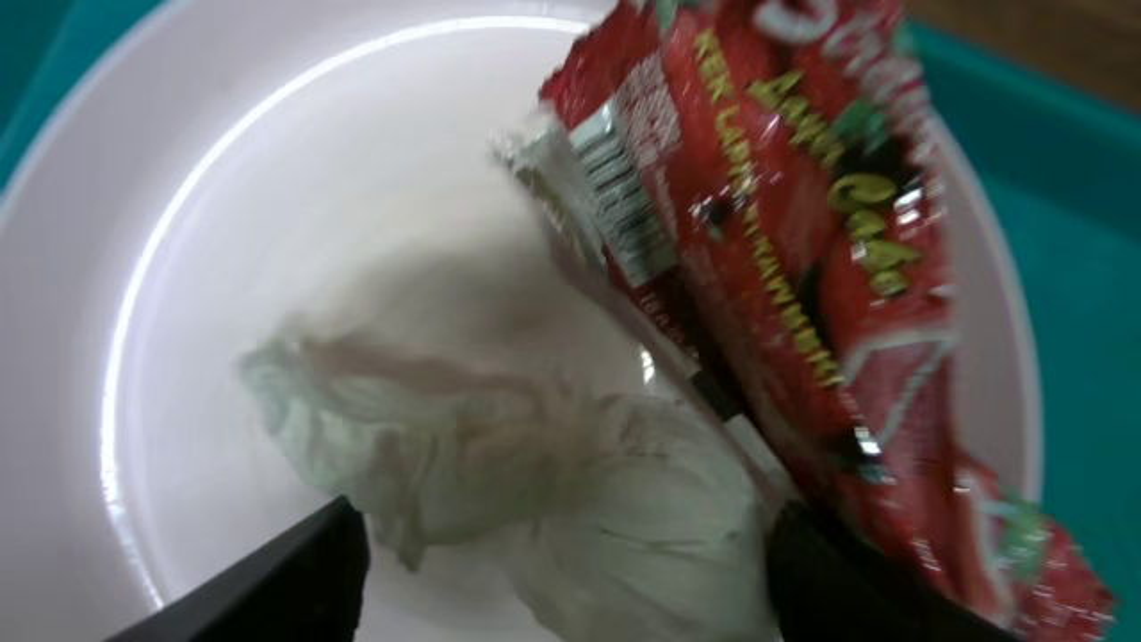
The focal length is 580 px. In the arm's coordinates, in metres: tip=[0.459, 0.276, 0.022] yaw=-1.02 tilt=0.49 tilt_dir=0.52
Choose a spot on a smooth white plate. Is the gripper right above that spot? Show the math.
Smooth white plate: pixel (255, 175)
Where the gripper would land: (564, 515)
Offset right in the picture ≈ -0.058 m
Offset up in the picture ≈ 0.062 m
Picture right, in the arm's axes = (cos(yaw), sin(yaw)) = (cos(-1.02), sin(-1.02)) = (0.523, -0.852)
Picture up, in the arm's axes = (-sin(yaw), cos(yaw)) = (0.852, 0.523)
Move = offset right × picture right + offset up × picture up = -0.058 × (0.523, -0.852) + 0.062 × (0.852, 0.523) = (0.022, 0.082) m
New position = tip + move = (0.459, 0.276) + (0.022, 0.082) = (0.481, 0.358) m
Distance to move = √(0.022² + 0.082²) = 0.085 m
Lined up (within 0.02 m)? 0.085 ≥ 0.02, so no
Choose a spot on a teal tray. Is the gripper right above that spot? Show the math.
Teal tray: pixel (1052, 143)
Where the gripper would land: (564, 515)
Offset right in the picture ≈ 0.095 m
Offset up in the picture ≈ 0.070 m
Picture right, in the arm's axes = (cos(yaw), sin(yaw)) = (cos(-1.02), sin(-1.02)) = (0.523, -0.852)
Picture up, in the arm's axes = (-sin(yaw), cos(yaw)) = (0.852, 0.523)
Move = offset right × picture right + offset up × picture up = 0.095 × (0.523, -0.852) + 0.070 × (0.852, 0.523) = (0.109, -0.044) m
New position = tip + move = (0.459, 0.276) + (0.109, -0.044) = (0.568, 0.232) m
Distance to move = √(0.109² + (-0.044)²) = 0.118 m
Lined up (within 0.02 m)? 0.118 ≥ 0.02, so no
